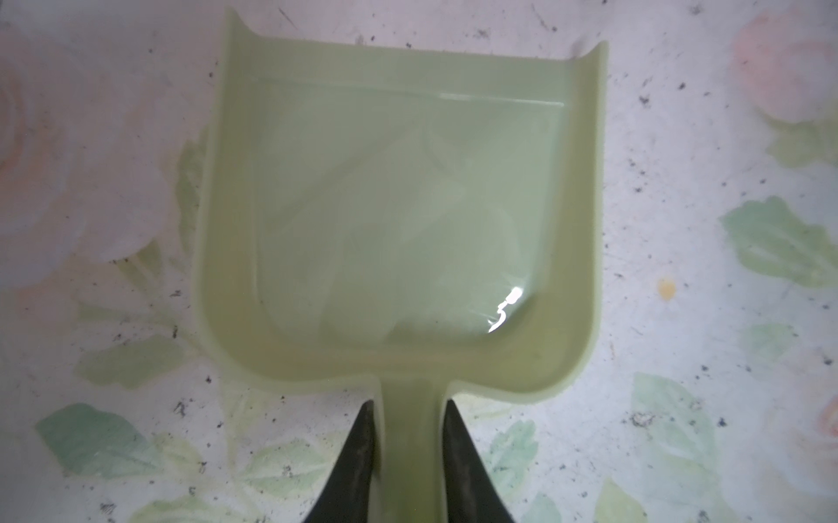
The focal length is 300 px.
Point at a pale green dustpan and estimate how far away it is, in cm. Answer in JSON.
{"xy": [397, 253], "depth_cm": 11.1}
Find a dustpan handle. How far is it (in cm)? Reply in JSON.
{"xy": [411, 398], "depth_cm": 8.3}
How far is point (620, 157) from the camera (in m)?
0.113
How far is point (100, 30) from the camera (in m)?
0.111
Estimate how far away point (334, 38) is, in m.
0.110
